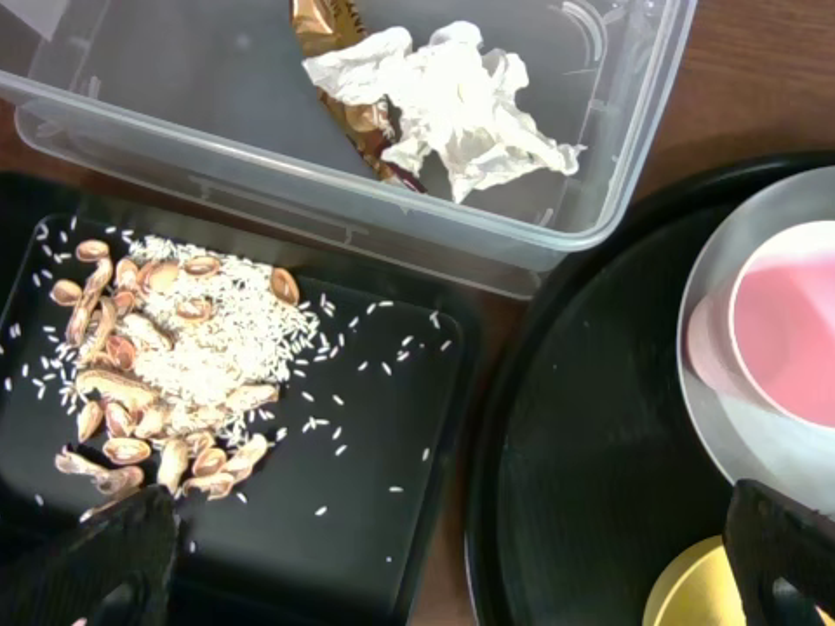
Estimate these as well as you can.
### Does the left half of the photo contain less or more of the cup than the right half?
less

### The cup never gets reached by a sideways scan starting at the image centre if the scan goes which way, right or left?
left

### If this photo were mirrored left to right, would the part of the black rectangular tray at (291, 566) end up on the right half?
yes

